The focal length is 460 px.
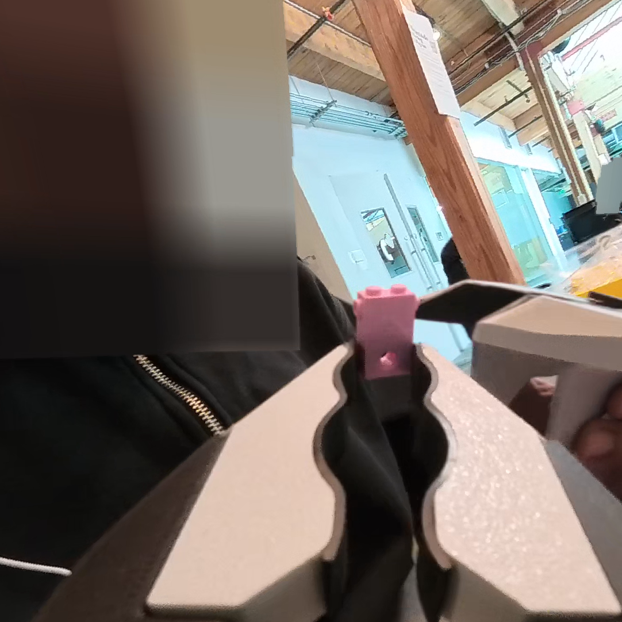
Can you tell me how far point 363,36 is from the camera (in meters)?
4.941

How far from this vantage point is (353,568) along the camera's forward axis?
257 mm

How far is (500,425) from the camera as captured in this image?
0.089 m

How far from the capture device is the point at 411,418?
395 millimetres

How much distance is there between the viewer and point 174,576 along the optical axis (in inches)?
2.59

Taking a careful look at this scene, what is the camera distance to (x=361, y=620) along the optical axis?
232mm

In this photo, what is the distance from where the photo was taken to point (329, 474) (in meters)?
0.081
